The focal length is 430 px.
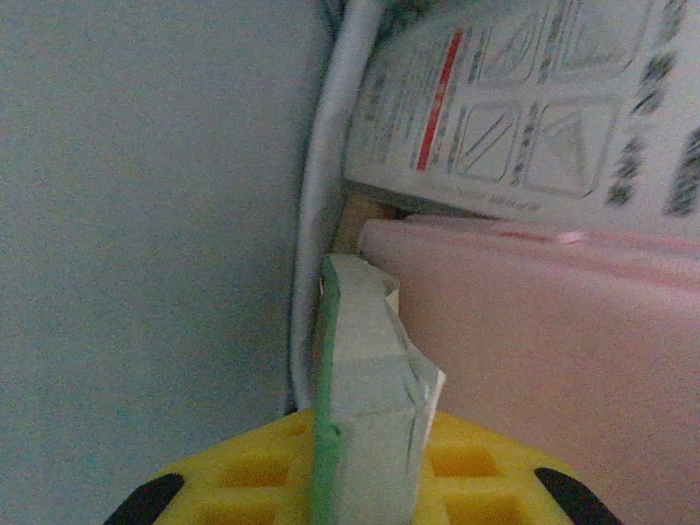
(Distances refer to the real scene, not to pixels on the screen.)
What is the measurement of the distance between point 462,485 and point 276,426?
0.119ft

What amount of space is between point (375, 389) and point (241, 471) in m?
0.031

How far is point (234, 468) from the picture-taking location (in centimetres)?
6.9

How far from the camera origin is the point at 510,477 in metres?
0.061

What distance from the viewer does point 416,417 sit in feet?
0.177

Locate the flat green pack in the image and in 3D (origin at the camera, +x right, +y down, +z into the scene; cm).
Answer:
(366, 338), at (0.2, 1.3, 7.1)

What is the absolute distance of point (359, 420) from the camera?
5.2 centimetres

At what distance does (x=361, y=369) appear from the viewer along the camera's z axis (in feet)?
0.204

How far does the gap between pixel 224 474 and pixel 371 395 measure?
0.029 metres

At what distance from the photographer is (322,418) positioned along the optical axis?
5.3cm

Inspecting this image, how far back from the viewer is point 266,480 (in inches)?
2.84

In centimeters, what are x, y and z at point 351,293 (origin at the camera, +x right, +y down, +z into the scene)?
(0.0, 0.7, 8.8)

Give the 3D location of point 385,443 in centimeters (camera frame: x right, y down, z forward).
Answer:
(0.4, 2.3, 5.3)

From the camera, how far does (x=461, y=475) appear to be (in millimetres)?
72
